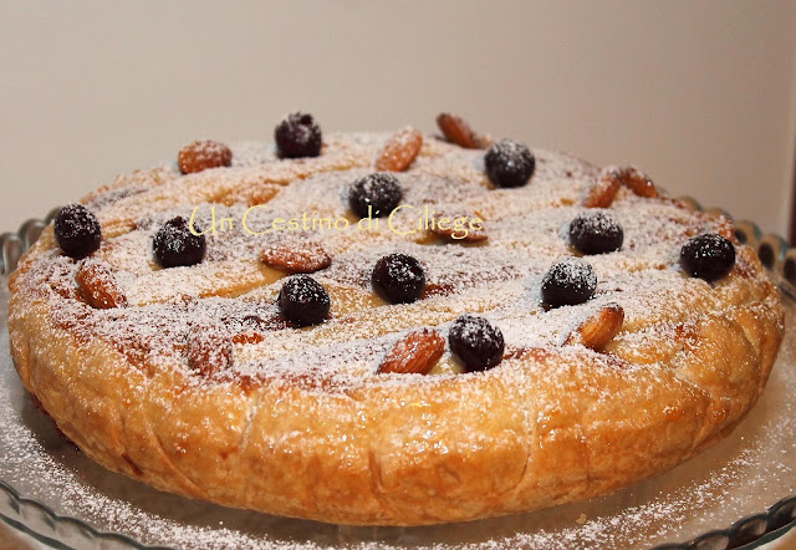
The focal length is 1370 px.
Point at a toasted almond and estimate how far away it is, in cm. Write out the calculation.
Position in the image: (296, 256)
Edge pixels: (260, 256), (331, 258)
Size in the image = √((331 − 260)² + (258 − 256)²) = 71 px
Physical size ≈ 2.4 cm
Distance = focal length × physical size ÷ size in the image = 1370 × 2.4 ÷ 71 = 46.3 cm
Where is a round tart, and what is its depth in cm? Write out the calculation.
Position in the image: (388, 325)
Edge pixels: (9, 319), (780, 331)
Size in the image = √((780 − 9)² + (331 − 319)²) = 771 px
Physical size ≈ 23.8 cm
Distance = focal length × physical size ÷ size in the image = 1370 × 23.8 ÷ 771 = 42.3 cm
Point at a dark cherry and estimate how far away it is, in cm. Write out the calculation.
Position in the image: (77, 230)
Edge pixels: (69, 204), (85, 255)
Size in the image = √((85 − 69)² + (255 − 204)²) = 53 px
Physical size ≈ 1.8 cm
Distance = focal length × physical size ÷ size in the image = 1370 × 1.8 ÷ 53 = 46.5 cm
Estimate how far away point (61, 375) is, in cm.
41.2
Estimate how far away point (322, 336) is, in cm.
41.6
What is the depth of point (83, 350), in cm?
41.2
